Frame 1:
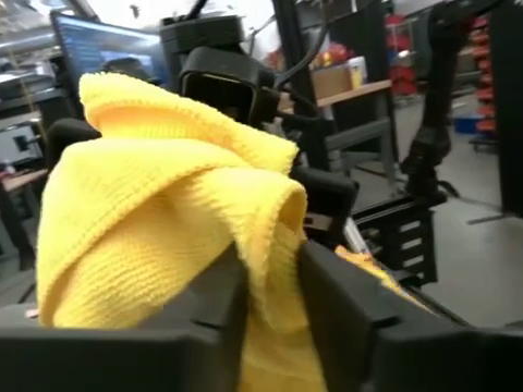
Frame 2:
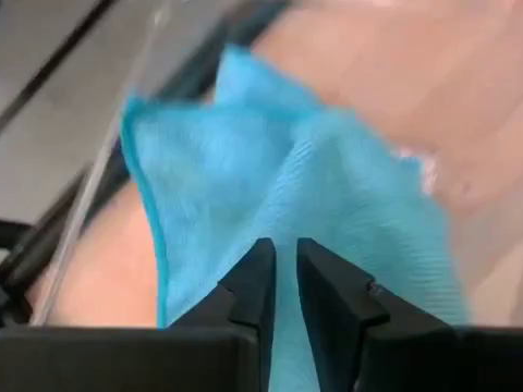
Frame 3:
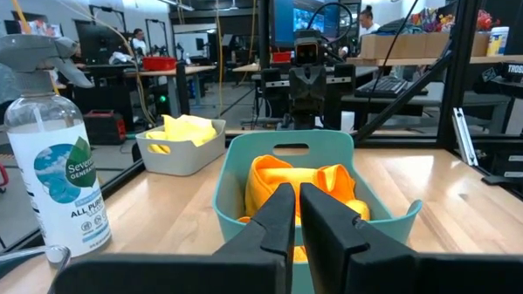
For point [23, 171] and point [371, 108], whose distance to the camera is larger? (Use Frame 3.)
It would be point [371, 108].

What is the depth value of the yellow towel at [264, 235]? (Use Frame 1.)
The depth is 0.09 meters.

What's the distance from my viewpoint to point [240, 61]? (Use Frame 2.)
Point [240, 61] sits about 0.19 meters away.

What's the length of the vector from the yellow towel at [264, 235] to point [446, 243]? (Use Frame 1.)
Roughly 2.66 meters in a straight line.

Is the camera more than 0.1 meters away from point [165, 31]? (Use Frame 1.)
yes

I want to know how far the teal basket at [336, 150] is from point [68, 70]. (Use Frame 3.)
Roughly 0.38 meters in a straight line.

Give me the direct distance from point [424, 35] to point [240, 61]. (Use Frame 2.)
approx 0.13 meters

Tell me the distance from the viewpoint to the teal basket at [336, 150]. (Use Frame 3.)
Close to 0.46 meters.

